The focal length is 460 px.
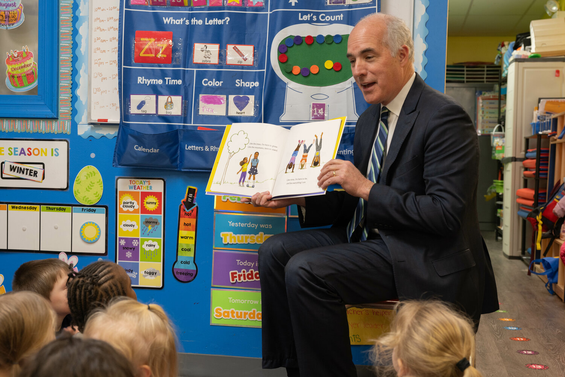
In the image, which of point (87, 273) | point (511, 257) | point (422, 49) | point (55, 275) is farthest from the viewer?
point (511, 257)

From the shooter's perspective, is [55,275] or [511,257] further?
[511,257]

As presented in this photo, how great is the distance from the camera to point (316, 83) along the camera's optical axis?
211 cm

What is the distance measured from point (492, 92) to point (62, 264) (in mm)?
6867

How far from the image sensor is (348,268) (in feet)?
4.88

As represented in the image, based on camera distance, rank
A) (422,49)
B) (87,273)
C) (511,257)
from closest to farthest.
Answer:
(87,273)
(422,49)
(511,257)

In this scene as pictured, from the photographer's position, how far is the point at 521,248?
5062 mm

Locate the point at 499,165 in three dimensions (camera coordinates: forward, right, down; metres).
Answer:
(6.76, 3.19, -0.34)

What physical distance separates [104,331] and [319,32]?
5.14ft

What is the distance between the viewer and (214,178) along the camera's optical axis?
181cm

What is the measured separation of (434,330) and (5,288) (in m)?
2.26

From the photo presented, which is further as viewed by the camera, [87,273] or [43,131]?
[43,131]

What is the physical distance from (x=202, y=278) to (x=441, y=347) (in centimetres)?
147

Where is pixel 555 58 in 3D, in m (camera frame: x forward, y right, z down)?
(4.86, 2.89, -1.38)

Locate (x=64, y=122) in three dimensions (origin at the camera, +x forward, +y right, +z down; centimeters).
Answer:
(229, -109, -33)

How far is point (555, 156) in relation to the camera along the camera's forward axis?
4.15 metres

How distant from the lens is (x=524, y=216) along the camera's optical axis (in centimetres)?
462

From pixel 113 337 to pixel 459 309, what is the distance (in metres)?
1.02

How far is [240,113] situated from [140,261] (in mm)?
885

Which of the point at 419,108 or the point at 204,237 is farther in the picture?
the point at 204,237

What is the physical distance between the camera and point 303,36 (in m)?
2.09

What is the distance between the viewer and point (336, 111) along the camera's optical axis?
6.92ft

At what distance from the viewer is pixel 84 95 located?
2270mm
